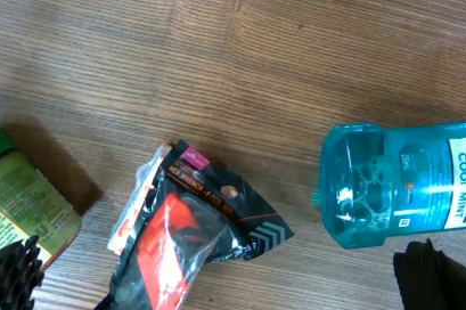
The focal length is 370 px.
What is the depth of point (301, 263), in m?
0.264
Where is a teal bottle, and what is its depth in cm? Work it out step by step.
Location: (465, 176)
Edge pixels: (445, 125), (451, 229)
Span in pixels = √((451 - 445)² + (229 - 125)²) = 104 px
True span ≈ 5.6 cm
Depth = focal length × true span / span in pixels = 370 × 5.6 / 104 = 19.9 cm
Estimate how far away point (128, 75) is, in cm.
23.1
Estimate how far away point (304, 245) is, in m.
0.261
